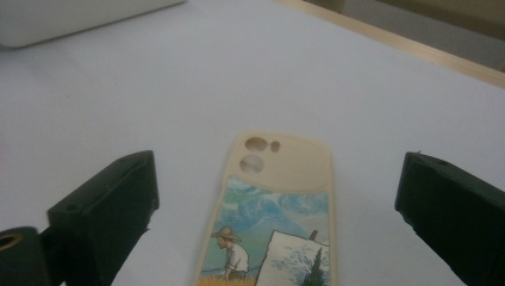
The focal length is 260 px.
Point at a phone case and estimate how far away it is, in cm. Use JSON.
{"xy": [280, 197], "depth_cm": 17.6}
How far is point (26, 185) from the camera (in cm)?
19.0
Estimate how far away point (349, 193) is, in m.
0.196
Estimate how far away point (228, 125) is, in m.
0.241
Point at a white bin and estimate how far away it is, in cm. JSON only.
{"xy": [72, 14], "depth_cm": 32.2}
